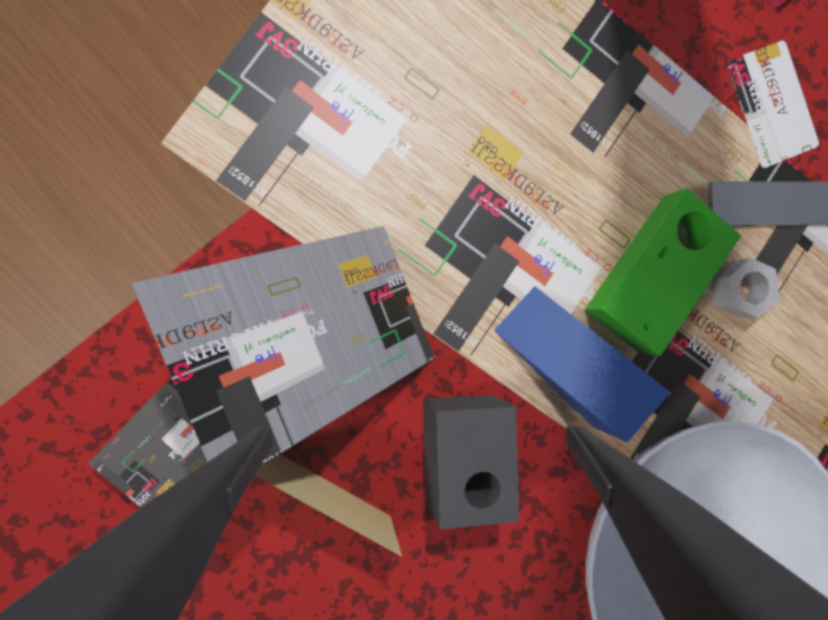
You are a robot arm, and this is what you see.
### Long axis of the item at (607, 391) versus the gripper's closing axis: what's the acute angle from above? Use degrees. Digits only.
44

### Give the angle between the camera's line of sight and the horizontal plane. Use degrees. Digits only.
81

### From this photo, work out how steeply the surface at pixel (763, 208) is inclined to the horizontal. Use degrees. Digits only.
0

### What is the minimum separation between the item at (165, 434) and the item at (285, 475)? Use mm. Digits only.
21

